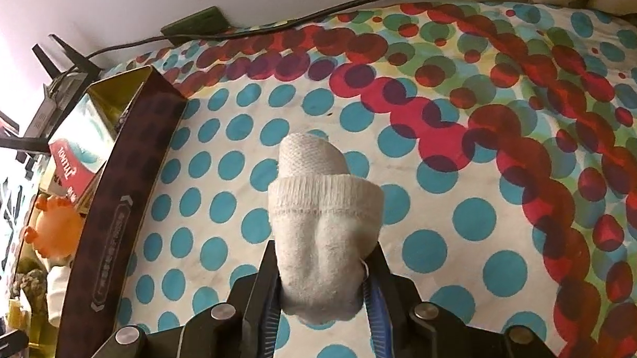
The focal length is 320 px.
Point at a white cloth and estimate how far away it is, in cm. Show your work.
Position in the image: (326, 213)
Edges: (270, 219), (375, 245)
Size in the image = √((375 - 270)² + (245 - 219)²) = 108 px
True size ≈ 3.6 cm
Distance from the camera = focal length · true size / size in the image = 320 · 3.6 / 108 = 10.7 cm
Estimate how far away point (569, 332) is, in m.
0.106
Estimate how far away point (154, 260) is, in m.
0.222
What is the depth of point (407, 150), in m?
0.190
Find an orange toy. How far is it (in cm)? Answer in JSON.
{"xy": [56, 232], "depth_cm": 19.4}
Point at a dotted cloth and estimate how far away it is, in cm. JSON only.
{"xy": [537, 147], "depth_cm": 15.6}
